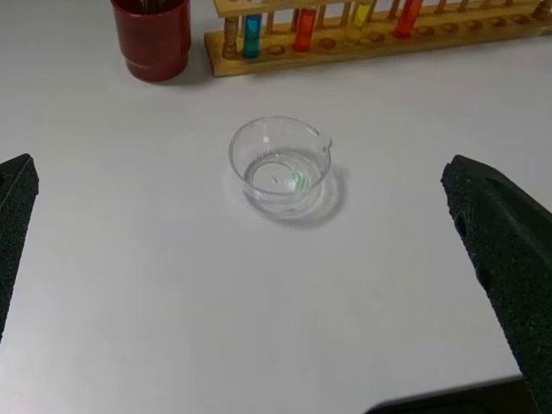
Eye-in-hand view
which one closer to camera, the surface at 397,28 or the container at pixel 283,162? Reply in plain English. Going with the container at pixel 283,162.
Of the surface at 469,36 and the surface at 193,218, which has the smaller depth? Reply in plain English. Going with the surface at 193,218.
Please give distance of the surface at 397,28 from the container at pixel 283,162. Reply in plain English. About 22.3 centimeters, straight-line.
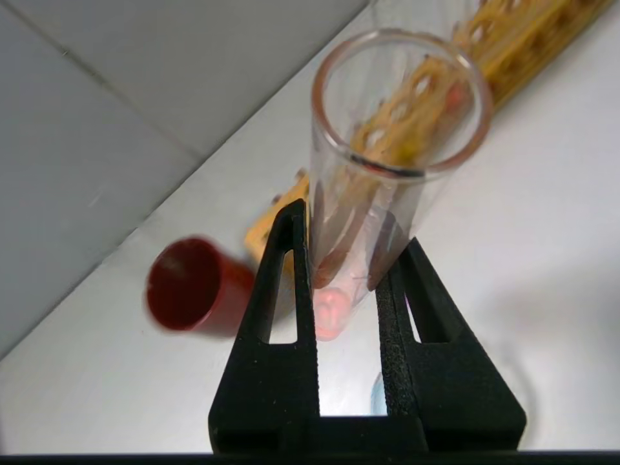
which one closer to camera, the dark red cup at pixel 193,285 or the surface at 591,224? Reply in plain English. Going with the surface at 591,224.
Of the surface at 202,243 and the surface at 22,400, which has the smaller depth? Reply in plain English. Going with the surface at 202,243.
Please give distance of the surface at 202,243 from the dark red cup at pixel 193,285. Reply in plain English. About 5.5 centimeters, straight-line.
